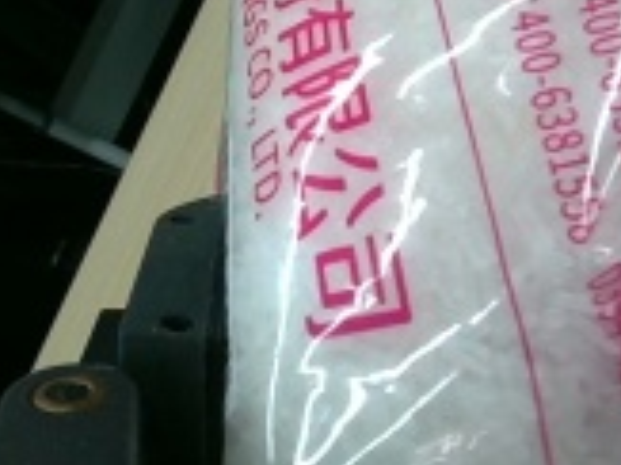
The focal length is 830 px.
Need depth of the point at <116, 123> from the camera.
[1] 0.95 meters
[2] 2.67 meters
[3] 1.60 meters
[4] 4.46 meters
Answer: [3] 1.60 meters
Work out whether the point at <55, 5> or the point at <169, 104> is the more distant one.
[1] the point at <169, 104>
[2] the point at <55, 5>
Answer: [2] the point at <55, 5>
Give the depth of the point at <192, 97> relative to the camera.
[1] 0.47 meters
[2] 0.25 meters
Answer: [1] 0.47 meters
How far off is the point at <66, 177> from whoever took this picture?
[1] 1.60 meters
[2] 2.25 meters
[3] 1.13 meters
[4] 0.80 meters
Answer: [1] 1.60 meters
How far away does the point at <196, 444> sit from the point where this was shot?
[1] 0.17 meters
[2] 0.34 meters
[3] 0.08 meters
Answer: [3] 0.08 meters
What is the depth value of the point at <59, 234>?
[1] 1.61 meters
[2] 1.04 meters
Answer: [1] 1.61 meters
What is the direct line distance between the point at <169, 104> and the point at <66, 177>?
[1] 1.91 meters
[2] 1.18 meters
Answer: [2] 1.18 meters
